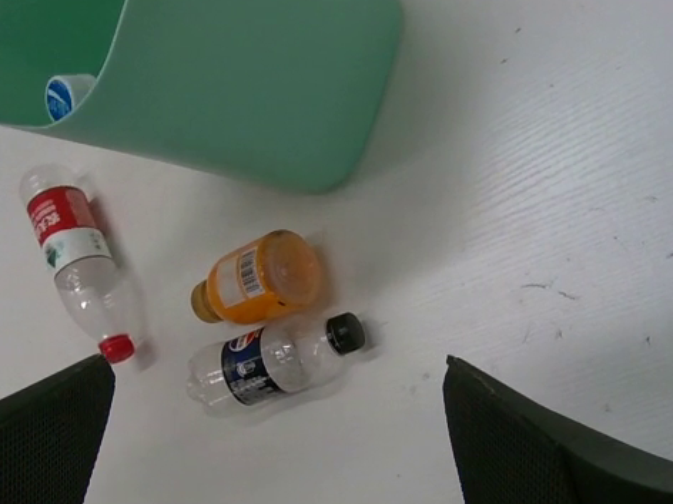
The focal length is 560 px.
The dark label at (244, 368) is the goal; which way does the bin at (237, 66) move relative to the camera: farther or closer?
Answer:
farther
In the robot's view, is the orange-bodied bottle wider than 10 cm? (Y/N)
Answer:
N
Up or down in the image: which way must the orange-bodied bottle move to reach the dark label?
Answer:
down
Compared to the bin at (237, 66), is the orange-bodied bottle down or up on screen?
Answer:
down
